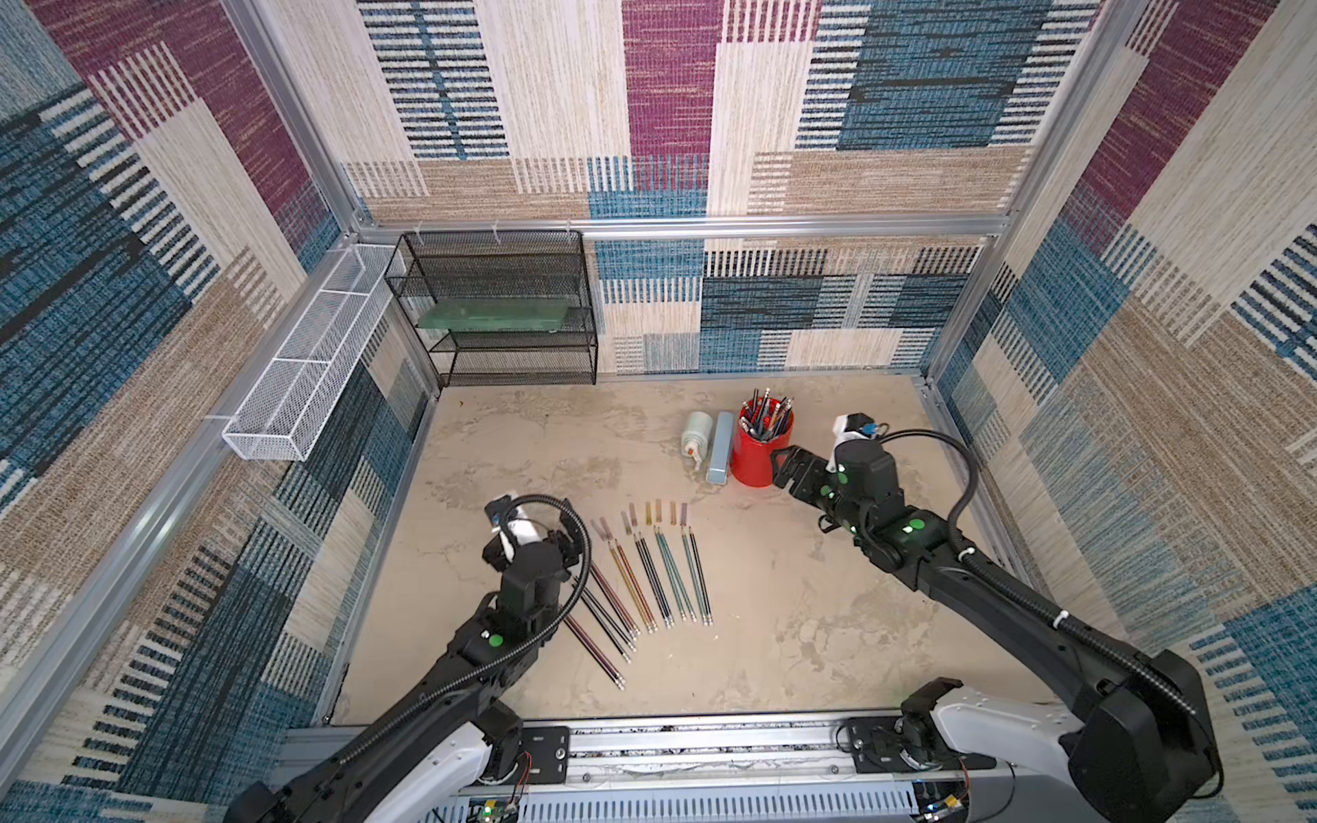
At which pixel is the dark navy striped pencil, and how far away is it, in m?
(669, 622), 0.870 m
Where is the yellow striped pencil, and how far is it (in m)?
(649, 626), 0.862 m
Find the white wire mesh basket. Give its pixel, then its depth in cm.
(281, 418), 71.3 cm
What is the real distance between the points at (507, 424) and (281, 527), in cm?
47.1
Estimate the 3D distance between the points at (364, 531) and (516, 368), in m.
0.480
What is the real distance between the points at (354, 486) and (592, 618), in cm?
50.0
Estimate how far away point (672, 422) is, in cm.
115.5
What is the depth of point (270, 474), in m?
0.753
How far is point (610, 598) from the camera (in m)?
0.892
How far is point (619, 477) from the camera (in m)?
1.060
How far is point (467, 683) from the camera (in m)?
0.535
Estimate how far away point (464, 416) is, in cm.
117.8
